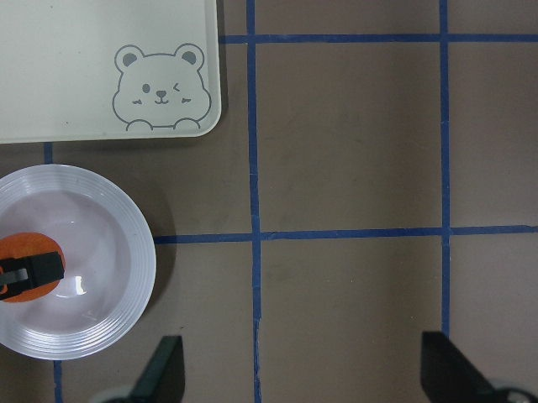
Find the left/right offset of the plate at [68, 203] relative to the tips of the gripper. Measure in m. Left by 0.245 m.
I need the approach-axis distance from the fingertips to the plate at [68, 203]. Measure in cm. Approximately 29.2 cm.
